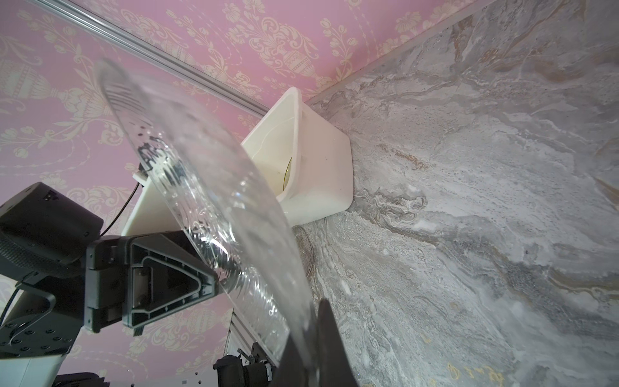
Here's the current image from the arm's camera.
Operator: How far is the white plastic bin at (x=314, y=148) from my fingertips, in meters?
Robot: 0.344 m.
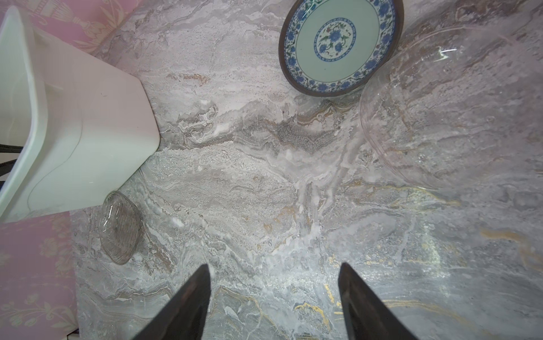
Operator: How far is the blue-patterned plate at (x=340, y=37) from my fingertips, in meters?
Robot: 0.280 m.
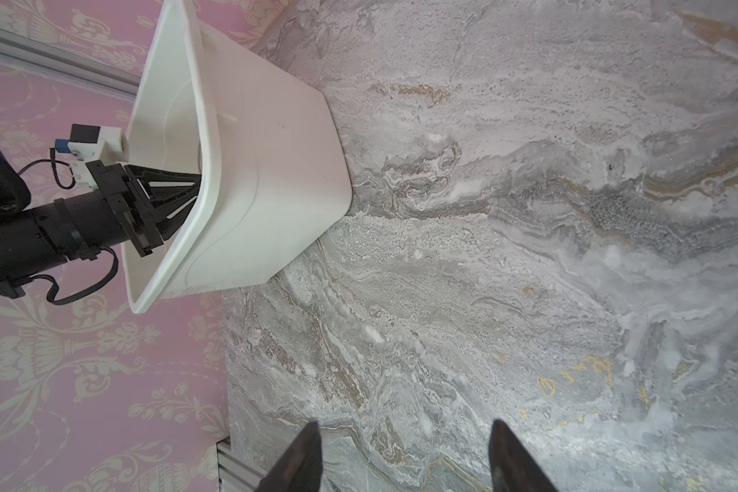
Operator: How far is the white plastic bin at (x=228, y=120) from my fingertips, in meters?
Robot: 0.294 m.
